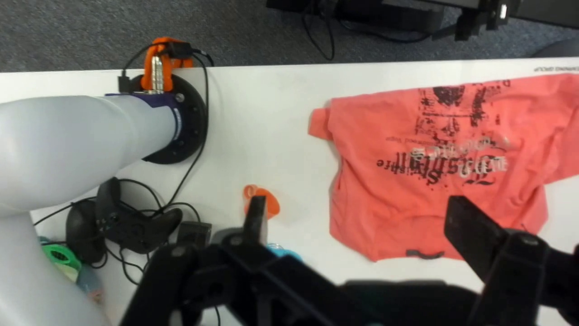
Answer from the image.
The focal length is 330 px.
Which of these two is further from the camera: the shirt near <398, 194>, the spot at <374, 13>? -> That's the spot at <374, 13>.
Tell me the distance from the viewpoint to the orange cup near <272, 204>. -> 60.6 cm, roughly.
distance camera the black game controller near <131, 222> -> The depth is 56.0 cm.
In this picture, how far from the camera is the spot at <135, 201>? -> Somewhere near 62.7 cm.
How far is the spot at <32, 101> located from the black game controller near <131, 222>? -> It comes to 32.4 cm.
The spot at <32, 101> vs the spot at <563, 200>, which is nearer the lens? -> The spot at <32, 101> is in front.
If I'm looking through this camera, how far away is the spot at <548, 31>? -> 124.4 cm.
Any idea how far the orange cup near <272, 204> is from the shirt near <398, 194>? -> Around 22.4 cm, point to point.
